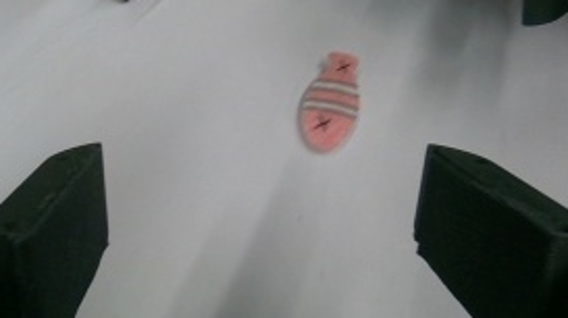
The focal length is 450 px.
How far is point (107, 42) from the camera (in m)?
0.210
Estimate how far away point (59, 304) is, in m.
0.075
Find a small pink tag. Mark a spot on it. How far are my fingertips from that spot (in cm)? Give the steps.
Where the fingertips would meet: at (261, 173), depth ~ 11.4 cm
Small pink tag: at (331, 98), depth ~ 20.7 cm
Forward = object depth - fingertip depth = 20.7 - 11.4 = 9.3 cm
Right of the fingertips ~ 4.0 cm
Down from the fingertips ~ -2.8 cm
Total distance = sqrt(forward**2 + right**2 + down**2) = sqrt(9.3**2 + 4.0**2 + (-2.8)**2) = 10.5 cm
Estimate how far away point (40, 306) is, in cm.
6.8
